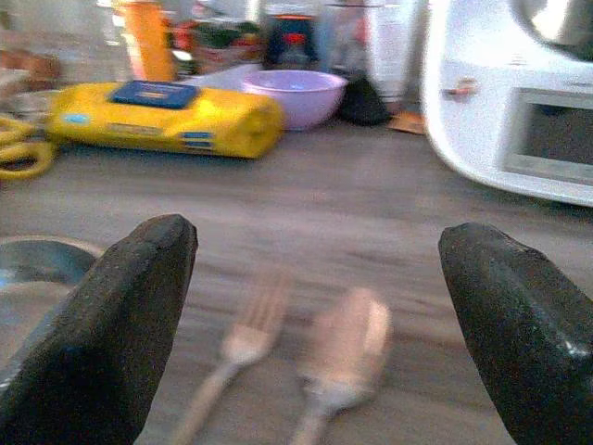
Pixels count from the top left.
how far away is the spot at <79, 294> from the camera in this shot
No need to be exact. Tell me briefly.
6 centimetres from the camera.
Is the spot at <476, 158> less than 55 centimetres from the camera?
yes
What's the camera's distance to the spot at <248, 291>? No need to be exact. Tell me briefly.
About 22 centimetres from the camera.
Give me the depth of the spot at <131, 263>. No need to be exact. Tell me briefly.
7 centimetres or so.
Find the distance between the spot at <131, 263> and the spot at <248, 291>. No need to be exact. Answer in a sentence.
It's about 15 centimetres.
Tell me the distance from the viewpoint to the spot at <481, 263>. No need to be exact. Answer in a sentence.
It's 8 centimetres away.
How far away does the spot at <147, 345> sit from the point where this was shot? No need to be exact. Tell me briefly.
Depth: 7 centimetres.
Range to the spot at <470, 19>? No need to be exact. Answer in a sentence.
Its depth is about 34 centimetres.
